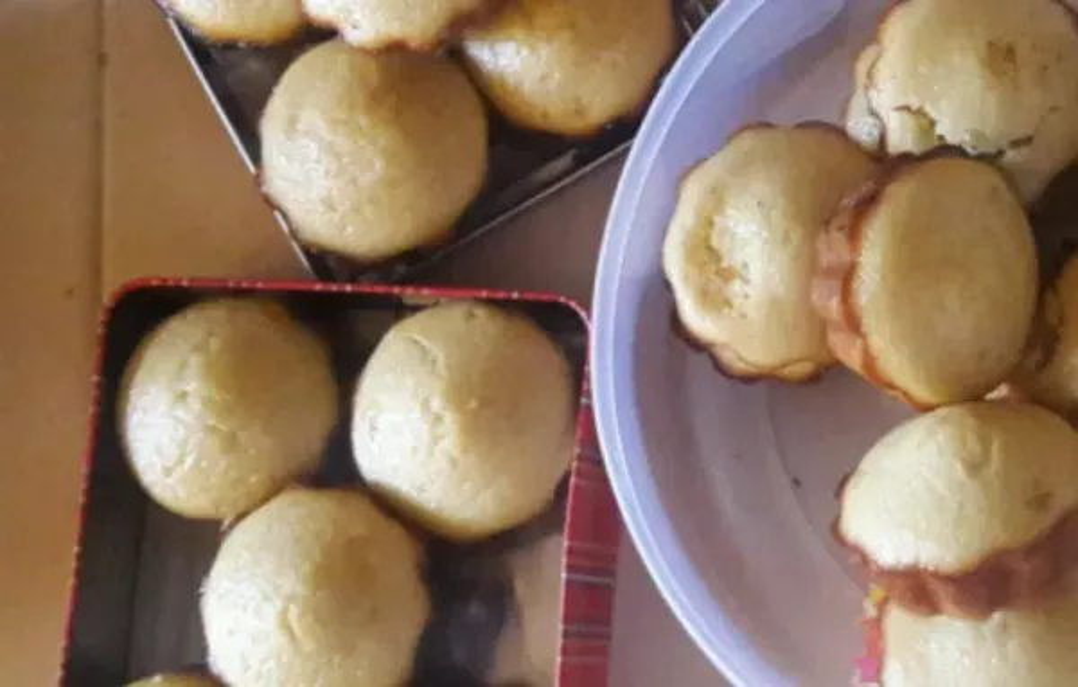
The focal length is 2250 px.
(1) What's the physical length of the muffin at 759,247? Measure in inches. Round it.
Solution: 3 in
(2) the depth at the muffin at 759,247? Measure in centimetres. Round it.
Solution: 62 cm
